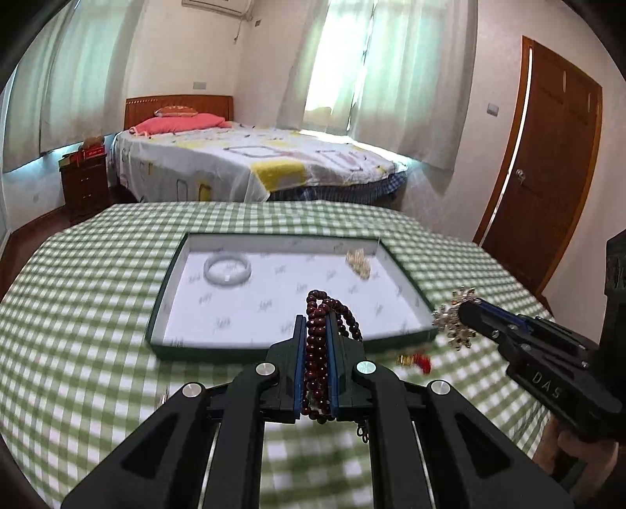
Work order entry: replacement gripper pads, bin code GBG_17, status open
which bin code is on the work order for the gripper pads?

GBG_17

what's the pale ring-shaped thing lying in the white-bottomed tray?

a bangle or bracelet

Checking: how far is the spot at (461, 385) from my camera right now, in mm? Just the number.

221

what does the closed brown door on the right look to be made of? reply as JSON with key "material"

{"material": "wood"}

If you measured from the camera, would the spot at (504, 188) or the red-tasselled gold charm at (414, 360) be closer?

red-tasselled gold charm at (414, 360)

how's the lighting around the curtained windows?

Bright daylight glows through the curtains and washes out some of the window area.

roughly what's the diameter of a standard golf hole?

about 108 mm (4.25 in)

